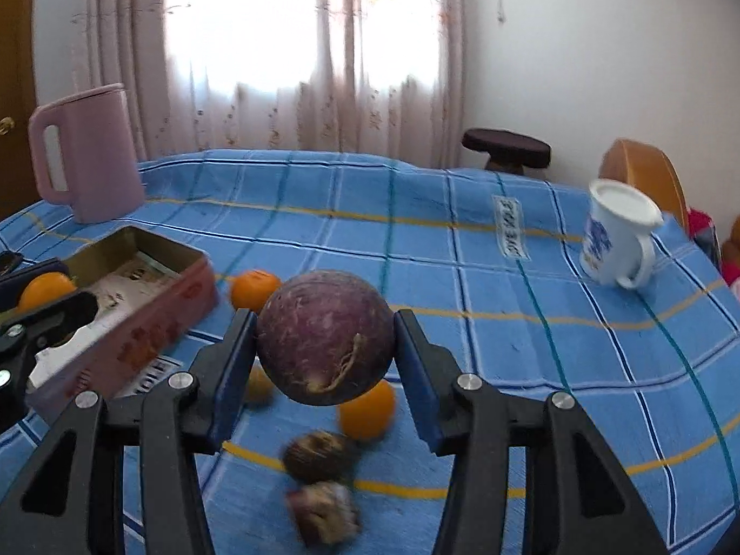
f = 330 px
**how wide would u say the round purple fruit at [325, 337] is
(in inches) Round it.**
roughly 2 inches

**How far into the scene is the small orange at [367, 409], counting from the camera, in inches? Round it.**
roughly 7 inches

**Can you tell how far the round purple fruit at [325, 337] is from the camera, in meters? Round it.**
roughly 0.09 meters

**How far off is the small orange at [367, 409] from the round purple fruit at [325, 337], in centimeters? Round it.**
roughly 10 centimeters

